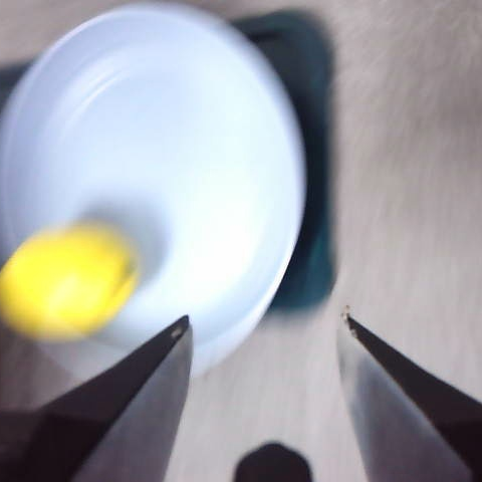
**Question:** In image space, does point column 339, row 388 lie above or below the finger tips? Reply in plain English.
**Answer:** In the photo, point column 339, row 388 is below the finger tips.

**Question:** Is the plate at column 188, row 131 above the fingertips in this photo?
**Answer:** Yes.

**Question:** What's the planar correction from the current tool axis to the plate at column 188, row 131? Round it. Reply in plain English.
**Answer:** The planar move that aligns the end effector with the plate at column 188, row 131 is 4 cm left and 4 cm up.

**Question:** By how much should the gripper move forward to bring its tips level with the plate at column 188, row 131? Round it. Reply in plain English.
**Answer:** Only counting the approach direction, the plate at column 188, row 131 is forward of the fingertip plane by 14 cm.

